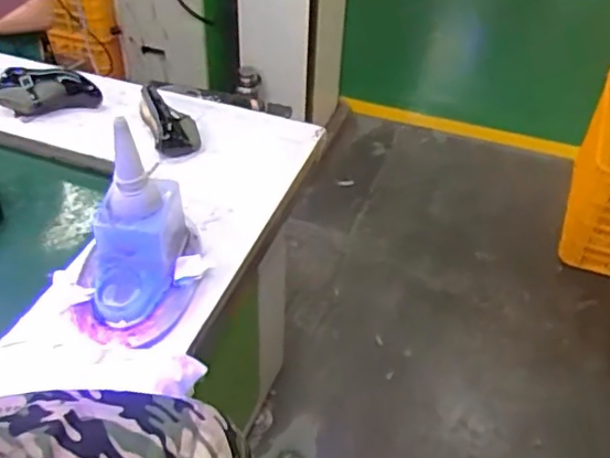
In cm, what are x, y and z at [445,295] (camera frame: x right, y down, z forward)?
(41.9, 19.9, 204.2)

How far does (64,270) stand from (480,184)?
5.674 ft

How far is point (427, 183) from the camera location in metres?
2.39

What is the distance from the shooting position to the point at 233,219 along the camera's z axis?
110.1 centimetres

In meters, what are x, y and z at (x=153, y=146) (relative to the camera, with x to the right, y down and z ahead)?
(-0.278, -0.152, 1.203)

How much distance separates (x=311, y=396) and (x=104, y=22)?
1.53m

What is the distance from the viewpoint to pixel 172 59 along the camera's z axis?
2.24 metres

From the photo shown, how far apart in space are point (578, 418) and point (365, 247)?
2.469 ft

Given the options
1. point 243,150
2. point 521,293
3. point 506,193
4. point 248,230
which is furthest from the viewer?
point 506,193

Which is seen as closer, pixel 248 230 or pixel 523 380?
pixel 248 230

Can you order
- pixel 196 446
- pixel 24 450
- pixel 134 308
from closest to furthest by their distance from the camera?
pixel 24 450, pixel 196 446, pixel 134 308

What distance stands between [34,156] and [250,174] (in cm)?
45.1

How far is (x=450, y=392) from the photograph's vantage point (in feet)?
5.81

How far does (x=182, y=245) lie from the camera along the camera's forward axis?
104.6 centimetres

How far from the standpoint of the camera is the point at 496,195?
235.0 centimetres

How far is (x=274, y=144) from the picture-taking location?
1254mm

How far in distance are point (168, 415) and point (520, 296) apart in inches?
60.19

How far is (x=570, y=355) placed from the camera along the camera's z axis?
1894 millimetres

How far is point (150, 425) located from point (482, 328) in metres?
1.42

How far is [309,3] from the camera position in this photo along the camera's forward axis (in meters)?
2.36

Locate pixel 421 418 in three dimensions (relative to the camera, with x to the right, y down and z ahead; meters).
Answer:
(0.292, 0.477, 1.702)

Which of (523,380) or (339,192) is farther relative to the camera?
(339,192)

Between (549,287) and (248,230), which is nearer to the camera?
(248,230)
